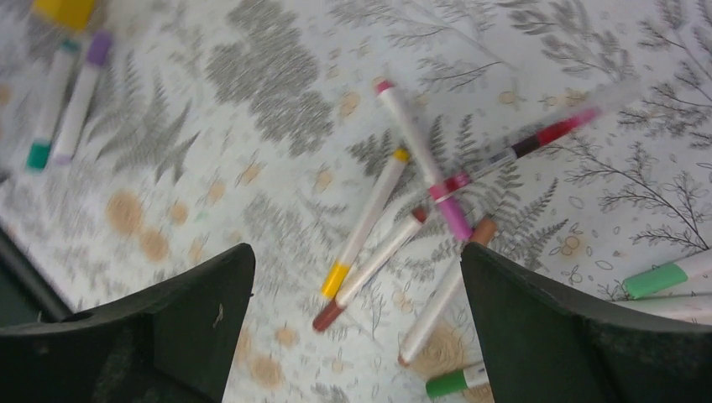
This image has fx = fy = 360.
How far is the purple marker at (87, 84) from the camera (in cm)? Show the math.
Real size ≈ 12.8 cm
Edges: (59, 163), (106, 32)
Size in the image = √((106 - 59)² + (163 - 32)²) = 139 px
Depth = focal length × real size / size in the image = 360 × 12.8 / 139 = 33.2 cm
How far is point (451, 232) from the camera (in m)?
0.259
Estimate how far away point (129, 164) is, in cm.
31.8
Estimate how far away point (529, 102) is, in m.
0.241
